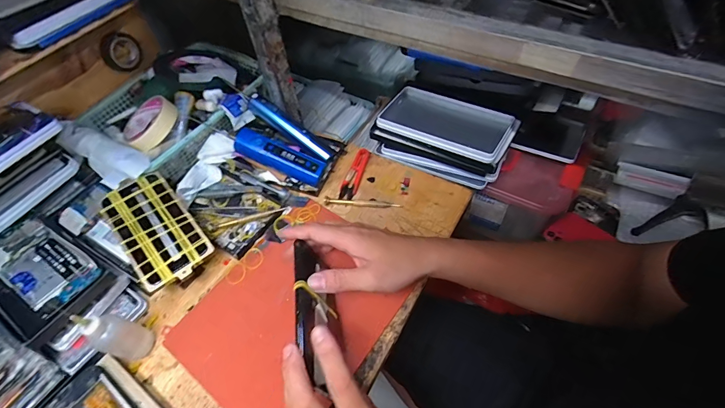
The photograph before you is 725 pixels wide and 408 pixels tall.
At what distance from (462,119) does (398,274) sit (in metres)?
0.30

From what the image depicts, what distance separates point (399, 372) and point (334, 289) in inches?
12.30

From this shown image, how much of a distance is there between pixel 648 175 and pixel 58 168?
84.8 cm

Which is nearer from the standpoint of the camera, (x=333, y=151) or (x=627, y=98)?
(x=627, y=98)

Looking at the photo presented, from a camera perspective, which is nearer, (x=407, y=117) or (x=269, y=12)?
(x=269, y=12)

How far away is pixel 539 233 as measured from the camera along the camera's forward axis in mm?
602

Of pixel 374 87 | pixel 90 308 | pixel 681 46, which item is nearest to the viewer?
pixel 681 46

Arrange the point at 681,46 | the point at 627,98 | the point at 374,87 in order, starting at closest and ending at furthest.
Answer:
the point at 681,46, the point at 627,98, the point at 374,87

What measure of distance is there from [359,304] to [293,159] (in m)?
0.22

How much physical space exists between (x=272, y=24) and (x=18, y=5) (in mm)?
262

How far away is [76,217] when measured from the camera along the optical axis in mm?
487

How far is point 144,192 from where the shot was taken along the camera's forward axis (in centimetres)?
49.4

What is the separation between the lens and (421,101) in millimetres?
596

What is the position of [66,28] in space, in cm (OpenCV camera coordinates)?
(-36.7, -21.7, 46.3)

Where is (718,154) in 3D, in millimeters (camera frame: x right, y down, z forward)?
(491, -68, 520)

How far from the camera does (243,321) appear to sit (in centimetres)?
44.3

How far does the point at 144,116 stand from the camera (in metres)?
0.58

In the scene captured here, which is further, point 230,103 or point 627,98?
point 230,103

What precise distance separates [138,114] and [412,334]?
1.816ft

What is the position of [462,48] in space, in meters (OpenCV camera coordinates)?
(0.102, -0.158, 0.381)

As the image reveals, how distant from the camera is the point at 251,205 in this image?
0.54m

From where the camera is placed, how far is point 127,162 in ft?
1.67

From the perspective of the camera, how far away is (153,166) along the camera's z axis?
1.674ft
